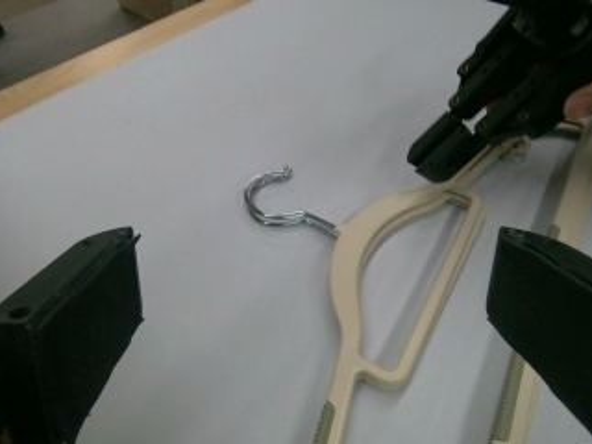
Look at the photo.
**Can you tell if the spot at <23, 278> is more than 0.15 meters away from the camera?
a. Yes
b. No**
a

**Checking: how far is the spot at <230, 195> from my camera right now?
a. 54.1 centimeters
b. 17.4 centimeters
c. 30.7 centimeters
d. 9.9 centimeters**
c

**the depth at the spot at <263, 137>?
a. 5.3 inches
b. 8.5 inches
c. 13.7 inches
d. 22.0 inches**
c

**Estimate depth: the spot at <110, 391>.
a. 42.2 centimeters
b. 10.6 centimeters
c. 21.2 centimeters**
c

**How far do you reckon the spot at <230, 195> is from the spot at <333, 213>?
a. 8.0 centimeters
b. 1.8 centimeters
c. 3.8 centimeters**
a

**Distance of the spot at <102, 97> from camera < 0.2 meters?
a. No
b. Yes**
a

